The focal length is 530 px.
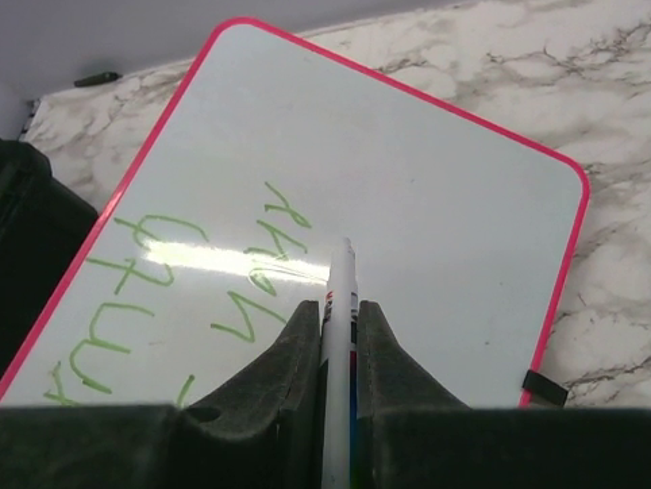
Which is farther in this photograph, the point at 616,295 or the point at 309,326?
the point at 616,295

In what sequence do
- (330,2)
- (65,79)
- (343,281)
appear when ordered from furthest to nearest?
(65,79)
(330,2)
(343,281)

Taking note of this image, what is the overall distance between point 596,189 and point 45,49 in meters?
0.715

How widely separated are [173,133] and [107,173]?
1.102 ft

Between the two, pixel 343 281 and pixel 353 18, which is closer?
pixel 343 281

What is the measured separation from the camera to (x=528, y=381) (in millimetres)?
332

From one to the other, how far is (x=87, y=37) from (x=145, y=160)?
0.447m

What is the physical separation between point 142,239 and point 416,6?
41.3 cm

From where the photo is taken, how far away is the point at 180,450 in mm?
42

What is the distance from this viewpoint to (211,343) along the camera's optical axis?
33.1 cm

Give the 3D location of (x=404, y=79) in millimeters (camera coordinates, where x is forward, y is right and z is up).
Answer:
(541, 82, 170)

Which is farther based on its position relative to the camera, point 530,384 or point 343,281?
point 530,384

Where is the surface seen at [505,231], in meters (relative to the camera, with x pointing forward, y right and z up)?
(0.363, 0.126, 0.009)

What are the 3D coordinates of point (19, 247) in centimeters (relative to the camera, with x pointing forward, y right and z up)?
(52.6, -29.2, -0.3)

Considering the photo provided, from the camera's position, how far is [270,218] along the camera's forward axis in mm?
355

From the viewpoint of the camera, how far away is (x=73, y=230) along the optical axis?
1.943 ft

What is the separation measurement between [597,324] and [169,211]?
0.998 ft

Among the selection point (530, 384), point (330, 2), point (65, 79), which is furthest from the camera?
point (65, 79)

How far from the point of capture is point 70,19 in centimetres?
68.3

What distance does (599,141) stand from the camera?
0.423 m

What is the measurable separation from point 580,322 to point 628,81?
223 mm

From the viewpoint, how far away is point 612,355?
349mm

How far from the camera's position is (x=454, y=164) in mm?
375
